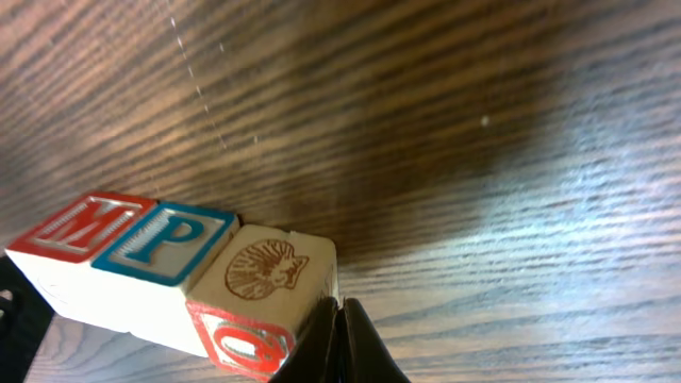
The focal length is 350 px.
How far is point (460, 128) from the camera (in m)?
0.070
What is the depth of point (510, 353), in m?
0.102
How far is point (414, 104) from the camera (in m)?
0.071
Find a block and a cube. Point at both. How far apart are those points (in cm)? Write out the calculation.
Block: at (263, 285), depth ≈ 8.5 cm
Cube: at (53, 253), depth ≈ 9.3 cm
Difference across the image ≈ 5.9 cm
Depth difference = 9.3 - 8.5 = 0.8 cm
Distance = sqrt(difference across the image^2 + depth difference^2) = sqrt(5.9^2 + 0.8^2) = 6.0 cm
